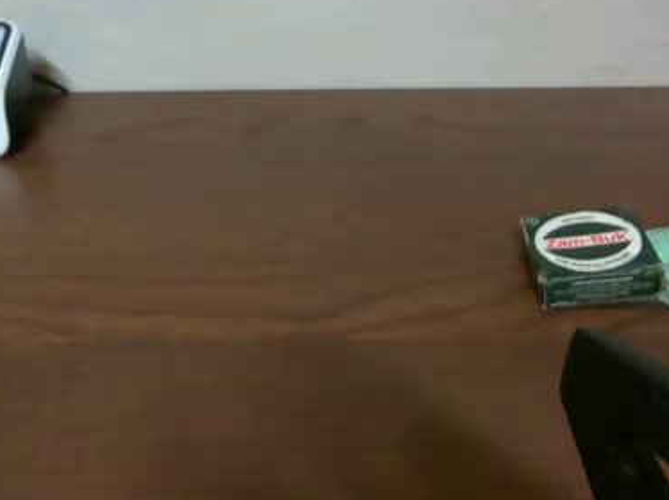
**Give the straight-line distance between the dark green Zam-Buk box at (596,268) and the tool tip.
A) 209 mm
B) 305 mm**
B)

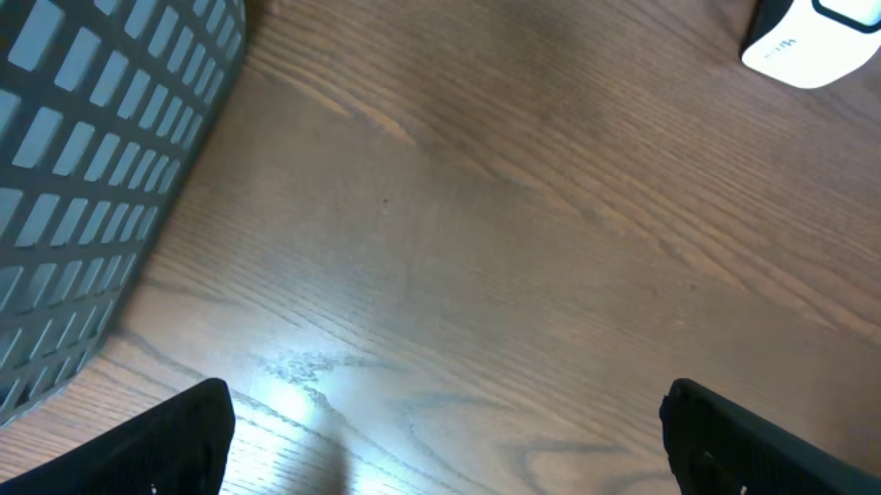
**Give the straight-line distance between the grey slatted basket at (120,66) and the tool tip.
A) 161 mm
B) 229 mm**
B)

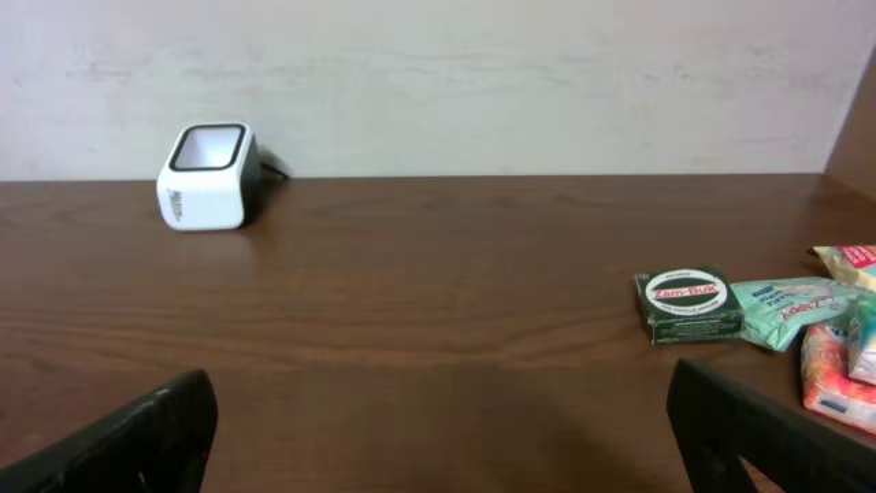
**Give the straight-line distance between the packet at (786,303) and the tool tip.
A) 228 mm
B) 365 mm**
B)

